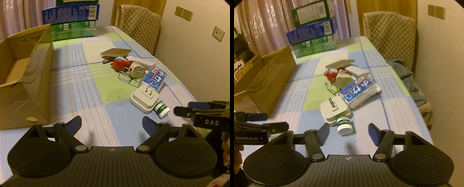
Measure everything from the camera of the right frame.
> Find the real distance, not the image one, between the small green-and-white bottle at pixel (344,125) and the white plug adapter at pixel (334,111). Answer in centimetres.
4.4 cm.
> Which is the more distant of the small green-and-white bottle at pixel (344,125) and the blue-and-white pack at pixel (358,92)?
The blue-and-white pack.
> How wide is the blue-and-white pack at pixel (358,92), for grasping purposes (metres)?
0.084 m.
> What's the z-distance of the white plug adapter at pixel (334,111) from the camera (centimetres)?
23.9 cm.
